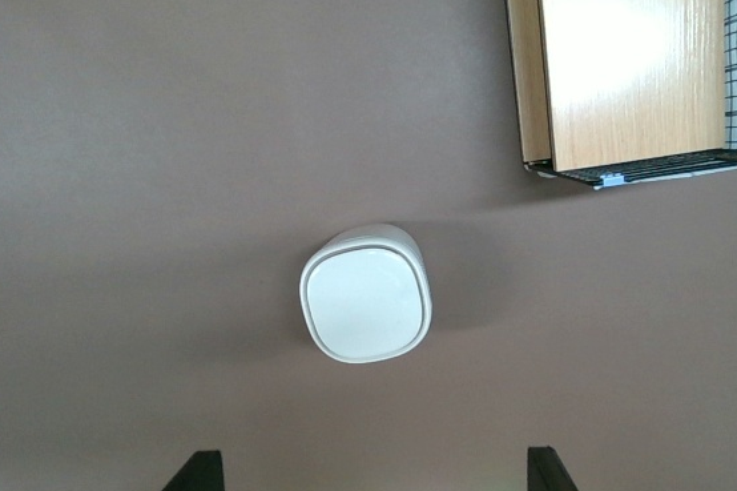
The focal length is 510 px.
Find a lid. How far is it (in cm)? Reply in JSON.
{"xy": [363, 296], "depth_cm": 53.1}
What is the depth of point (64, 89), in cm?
62.0
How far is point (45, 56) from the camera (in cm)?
61.2
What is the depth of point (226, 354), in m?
0.701
